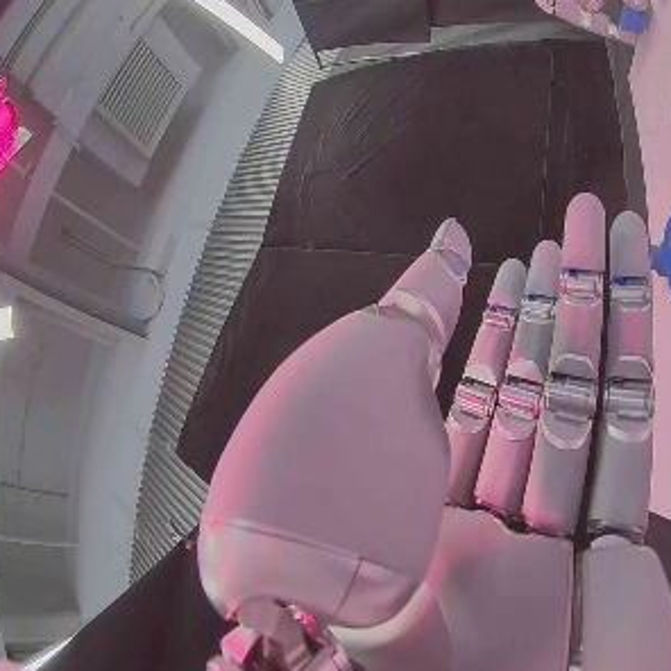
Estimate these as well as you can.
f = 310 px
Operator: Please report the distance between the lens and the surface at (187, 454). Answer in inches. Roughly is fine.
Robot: Maybe 47in.
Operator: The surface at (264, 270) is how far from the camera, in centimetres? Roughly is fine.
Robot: Looks like 118cm.
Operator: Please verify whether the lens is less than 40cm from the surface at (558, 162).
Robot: no
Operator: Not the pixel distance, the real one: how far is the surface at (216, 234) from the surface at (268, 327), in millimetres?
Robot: Looks like 723mm.
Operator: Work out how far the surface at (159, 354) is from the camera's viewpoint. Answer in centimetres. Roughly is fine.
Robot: Approximately 160cm.
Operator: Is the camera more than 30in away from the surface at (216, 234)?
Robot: yes
